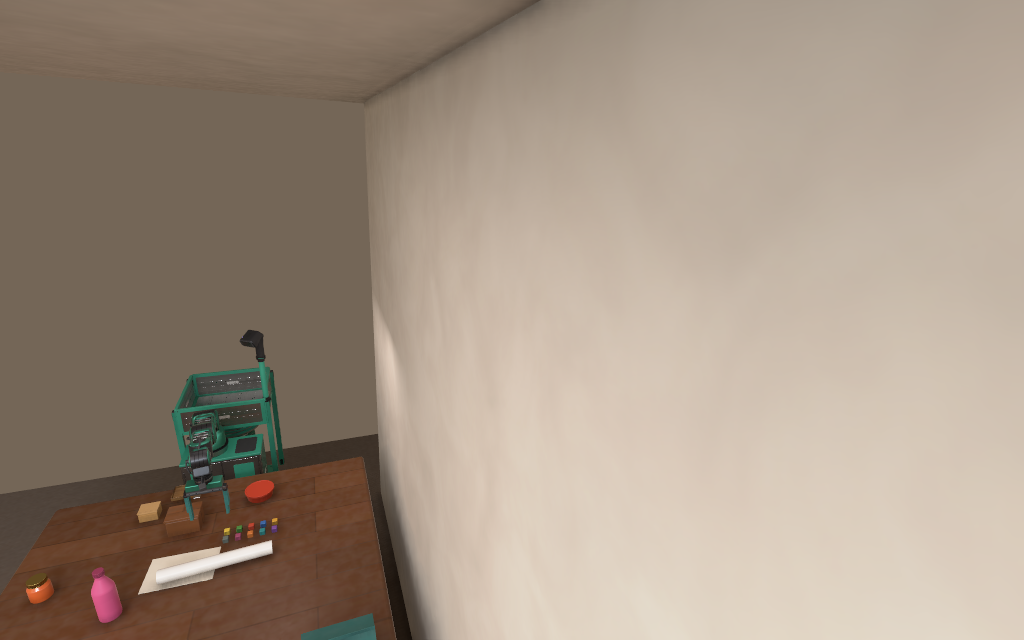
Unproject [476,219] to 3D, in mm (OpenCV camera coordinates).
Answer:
(-76, -214, 1024)

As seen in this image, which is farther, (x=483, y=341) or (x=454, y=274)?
(x=454, y=274)

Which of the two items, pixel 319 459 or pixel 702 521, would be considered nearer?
pixel 702 521

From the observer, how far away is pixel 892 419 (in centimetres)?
29.9

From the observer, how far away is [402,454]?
2368 mm

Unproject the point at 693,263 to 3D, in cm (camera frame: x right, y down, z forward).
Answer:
(16.9, -5.3, 44.6)

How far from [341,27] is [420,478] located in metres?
1.570

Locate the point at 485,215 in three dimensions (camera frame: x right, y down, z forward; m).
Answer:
(-0.053, -0.211, 0.969)

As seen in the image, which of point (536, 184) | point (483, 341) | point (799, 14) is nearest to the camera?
point (799, 14)

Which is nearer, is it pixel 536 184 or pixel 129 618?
pixel 536 184

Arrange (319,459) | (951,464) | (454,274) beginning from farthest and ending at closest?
1. (319,459)
2. (454,274)
3. (951,464)

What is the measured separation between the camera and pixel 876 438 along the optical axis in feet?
1.013

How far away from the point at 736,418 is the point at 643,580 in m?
0.266

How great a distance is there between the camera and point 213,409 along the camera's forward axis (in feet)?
8.840

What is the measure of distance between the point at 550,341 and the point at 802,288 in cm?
42.2

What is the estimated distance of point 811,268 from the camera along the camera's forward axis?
341mm

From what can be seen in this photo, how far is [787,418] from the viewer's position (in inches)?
14.47

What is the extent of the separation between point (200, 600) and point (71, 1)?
2039 mm

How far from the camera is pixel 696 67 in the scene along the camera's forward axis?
0.425m

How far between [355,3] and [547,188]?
42.8 cm

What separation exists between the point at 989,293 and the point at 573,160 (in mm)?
461

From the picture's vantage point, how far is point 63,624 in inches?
70.39

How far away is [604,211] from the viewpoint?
57.5 cm
